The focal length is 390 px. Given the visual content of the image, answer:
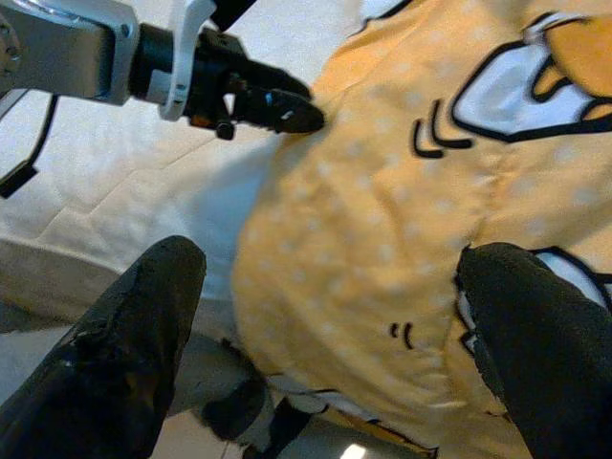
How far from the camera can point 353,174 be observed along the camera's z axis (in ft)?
0.913

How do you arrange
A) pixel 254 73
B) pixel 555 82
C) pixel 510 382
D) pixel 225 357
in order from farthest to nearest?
pixel 225 357
pixel 254 73
pixel 555 82
pixel 510 382

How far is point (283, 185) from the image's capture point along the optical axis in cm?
31.4

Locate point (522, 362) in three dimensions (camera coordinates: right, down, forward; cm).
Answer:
(4.3, 2.7, 7.5)

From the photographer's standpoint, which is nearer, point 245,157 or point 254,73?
point 254,73

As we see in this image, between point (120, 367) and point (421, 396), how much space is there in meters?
0.292

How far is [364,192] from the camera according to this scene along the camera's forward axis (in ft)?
0.895

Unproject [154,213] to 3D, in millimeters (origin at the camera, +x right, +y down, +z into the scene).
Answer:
(-147, -12, 377)

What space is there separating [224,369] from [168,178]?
229mm

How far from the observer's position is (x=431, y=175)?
0.826 ft

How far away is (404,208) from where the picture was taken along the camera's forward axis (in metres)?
0.257

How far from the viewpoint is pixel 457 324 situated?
257 millimetres

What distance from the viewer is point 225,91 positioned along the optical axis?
24.9 centimetres

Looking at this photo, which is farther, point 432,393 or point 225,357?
point 225,357

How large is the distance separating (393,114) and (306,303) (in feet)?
0.530

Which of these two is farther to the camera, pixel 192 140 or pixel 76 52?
pixel 192 140

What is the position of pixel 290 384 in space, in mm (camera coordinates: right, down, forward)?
(-16, 172, 419)

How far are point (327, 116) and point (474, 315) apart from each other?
0.233m

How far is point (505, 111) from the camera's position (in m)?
0.228

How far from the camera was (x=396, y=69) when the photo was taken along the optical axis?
28.1 centimetres

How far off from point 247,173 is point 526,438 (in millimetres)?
297

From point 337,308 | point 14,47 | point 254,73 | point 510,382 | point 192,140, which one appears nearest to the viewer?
point 510,382

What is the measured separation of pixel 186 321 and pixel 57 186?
1.447ft
